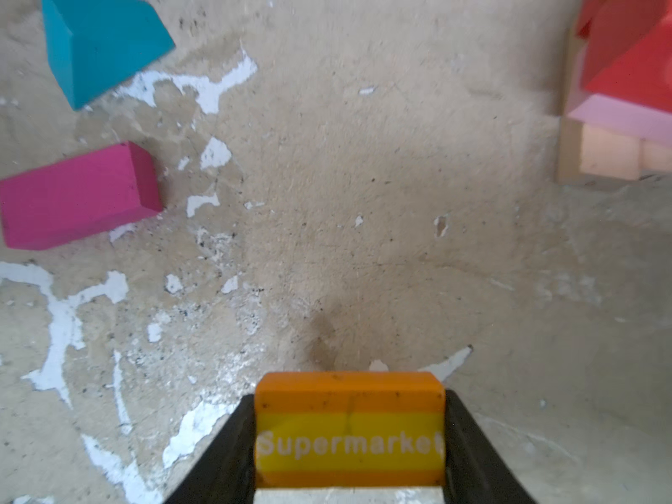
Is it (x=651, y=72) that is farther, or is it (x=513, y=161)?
(x=513, y=161)

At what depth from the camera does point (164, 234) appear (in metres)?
0.14

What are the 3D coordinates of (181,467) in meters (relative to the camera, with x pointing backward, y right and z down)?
(-0.126, -0.067, 0.088)

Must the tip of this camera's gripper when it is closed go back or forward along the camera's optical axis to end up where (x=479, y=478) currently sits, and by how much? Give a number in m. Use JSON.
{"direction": "back", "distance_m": 0.028}

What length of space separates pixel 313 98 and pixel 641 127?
0.14 metres

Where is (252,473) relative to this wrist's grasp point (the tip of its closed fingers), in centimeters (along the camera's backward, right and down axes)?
(1.2, -2.5, 1.0)

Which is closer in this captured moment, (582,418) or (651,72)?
(651,72)

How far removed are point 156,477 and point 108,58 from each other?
175 mm

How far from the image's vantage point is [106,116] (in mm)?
141

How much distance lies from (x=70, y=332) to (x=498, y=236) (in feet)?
0.66

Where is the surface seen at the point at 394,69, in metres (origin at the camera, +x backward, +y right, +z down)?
(-0.137, 0.029, -0.084)

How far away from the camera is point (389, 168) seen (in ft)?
0.44

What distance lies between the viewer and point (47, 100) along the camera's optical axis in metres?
0.14

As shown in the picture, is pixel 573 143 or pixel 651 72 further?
pixel 573 143

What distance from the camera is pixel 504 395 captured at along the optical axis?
12.3cm

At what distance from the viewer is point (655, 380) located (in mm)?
121

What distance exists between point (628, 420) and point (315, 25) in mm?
222

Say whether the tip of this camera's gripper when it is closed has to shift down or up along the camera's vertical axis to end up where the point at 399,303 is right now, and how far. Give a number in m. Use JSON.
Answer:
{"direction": "up", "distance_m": 0.028}

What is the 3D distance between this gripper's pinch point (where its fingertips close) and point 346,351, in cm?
3.4

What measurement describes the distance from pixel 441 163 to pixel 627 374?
11.9 cm

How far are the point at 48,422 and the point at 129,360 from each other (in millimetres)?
43

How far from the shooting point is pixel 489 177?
131 millimetres

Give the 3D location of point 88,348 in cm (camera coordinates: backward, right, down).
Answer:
(-13.2, -11.3, 4.1)

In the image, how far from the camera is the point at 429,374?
0.09 meters

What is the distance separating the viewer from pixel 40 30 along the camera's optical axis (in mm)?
147
